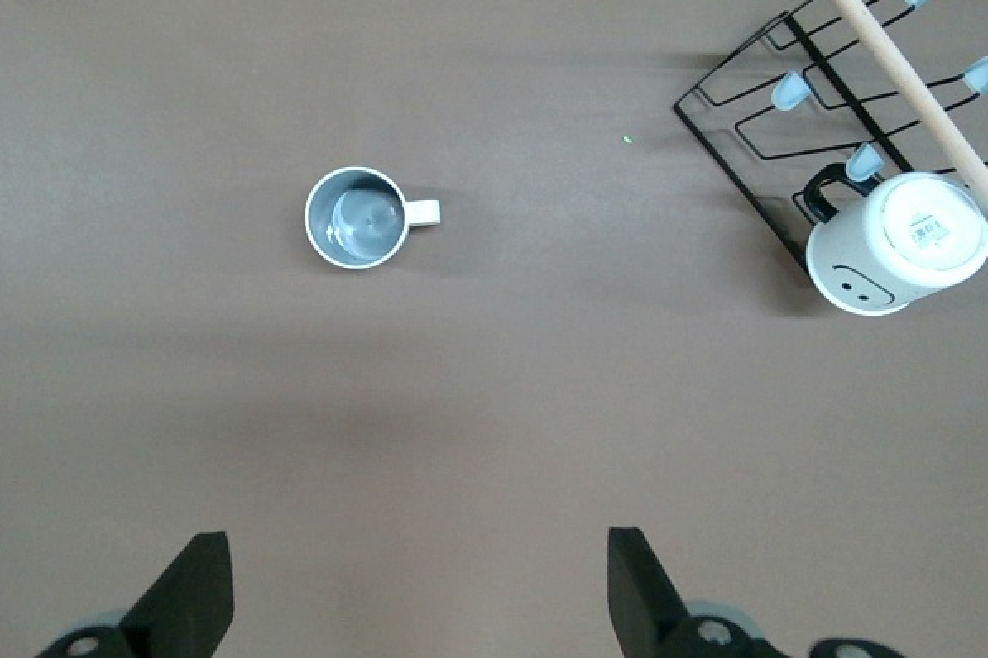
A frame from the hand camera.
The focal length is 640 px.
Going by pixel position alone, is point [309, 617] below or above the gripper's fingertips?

In the image, point [309, 617] is below the gripper's fingertips.

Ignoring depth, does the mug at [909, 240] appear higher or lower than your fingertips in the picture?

The mug at [909, 240] is higher in the picture.

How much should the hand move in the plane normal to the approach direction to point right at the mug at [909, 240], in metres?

You'd move 0.323 m right and 0.074 m up.

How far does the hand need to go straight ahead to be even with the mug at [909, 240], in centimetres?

I'd say 28.4 cm.

